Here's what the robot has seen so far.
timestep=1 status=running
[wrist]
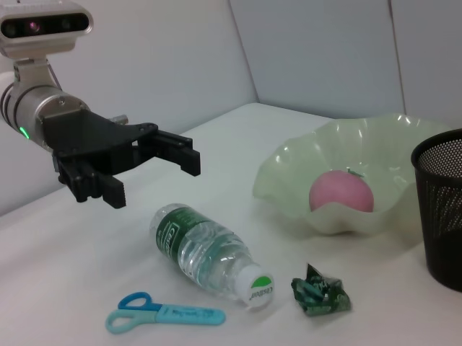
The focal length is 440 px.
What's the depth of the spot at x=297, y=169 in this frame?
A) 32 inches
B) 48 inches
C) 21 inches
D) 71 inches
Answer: C
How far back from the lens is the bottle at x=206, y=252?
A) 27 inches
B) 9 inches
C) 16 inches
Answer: C
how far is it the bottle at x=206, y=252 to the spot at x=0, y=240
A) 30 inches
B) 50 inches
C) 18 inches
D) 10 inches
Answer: C
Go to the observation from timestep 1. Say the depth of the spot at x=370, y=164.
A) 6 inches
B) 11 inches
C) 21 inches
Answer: C
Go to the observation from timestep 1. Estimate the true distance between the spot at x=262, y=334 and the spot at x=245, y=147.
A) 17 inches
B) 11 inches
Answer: A
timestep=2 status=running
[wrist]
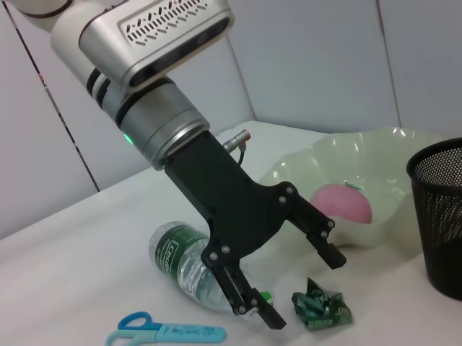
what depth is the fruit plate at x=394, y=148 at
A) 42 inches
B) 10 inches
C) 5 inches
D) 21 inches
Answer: D
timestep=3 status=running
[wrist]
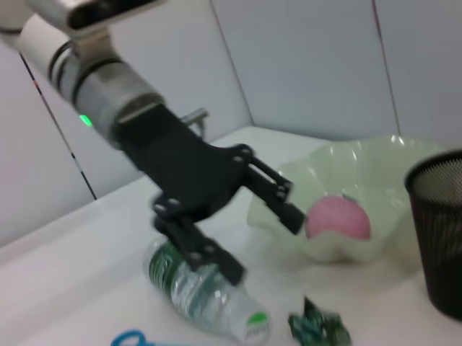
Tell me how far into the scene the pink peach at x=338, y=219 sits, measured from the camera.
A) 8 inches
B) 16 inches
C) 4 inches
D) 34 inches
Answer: B
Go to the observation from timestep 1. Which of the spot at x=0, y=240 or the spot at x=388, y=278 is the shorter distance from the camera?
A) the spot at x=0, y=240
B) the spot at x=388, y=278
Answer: B
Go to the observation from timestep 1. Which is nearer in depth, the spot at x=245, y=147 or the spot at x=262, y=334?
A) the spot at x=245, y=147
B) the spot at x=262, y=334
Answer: B
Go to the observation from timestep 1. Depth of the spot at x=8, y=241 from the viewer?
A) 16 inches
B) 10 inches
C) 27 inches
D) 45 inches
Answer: C
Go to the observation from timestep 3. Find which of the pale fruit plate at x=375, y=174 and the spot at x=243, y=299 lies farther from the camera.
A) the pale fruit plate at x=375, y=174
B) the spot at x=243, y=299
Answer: A
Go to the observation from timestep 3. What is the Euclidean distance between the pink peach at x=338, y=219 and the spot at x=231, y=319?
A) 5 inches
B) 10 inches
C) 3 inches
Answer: A
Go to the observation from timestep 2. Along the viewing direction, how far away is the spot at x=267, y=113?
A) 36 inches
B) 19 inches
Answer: A
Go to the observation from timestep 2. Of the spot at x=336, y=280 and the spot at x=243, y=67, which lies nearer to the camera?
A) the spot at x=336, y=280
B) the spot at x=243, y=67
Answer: A
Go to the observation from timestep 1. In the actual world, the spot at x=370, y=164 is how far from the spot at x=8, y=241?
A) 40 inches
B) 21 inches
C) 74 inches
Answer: B
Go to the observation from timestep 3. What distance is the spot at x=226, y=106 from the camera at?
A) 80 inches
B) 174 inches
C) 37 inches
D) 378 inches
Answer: C
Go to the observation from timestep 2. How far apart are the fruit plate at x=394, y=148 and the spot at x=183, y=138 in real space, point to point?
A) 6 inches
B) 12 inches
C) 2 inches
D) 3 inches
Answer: B
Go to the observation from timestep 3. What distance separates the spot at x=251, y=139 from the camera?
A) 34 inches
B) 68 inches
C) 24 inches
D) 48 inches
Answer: A
